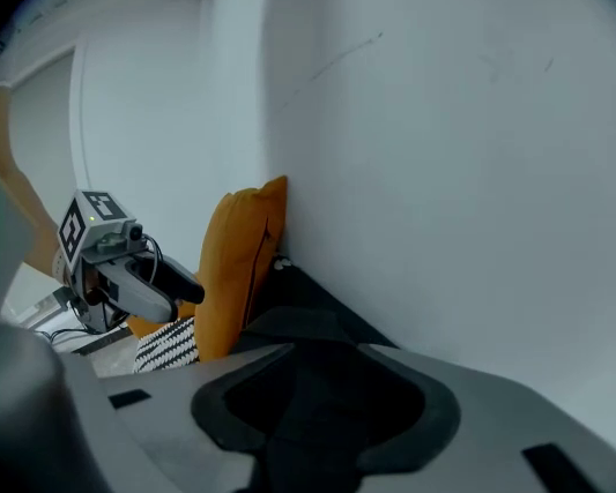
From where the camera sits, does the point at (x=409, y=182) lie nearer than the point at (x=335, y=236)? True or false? True
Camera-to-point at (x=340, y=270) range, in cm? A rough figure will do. 22 cm
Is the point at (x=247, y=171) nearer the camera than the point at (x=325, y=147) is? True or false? False
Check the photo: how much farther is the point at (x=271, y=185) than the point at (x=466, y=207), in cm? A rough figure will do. 21 cm
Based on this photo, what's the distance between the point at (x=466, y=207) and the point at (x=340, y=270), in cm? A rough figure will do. 16 cm
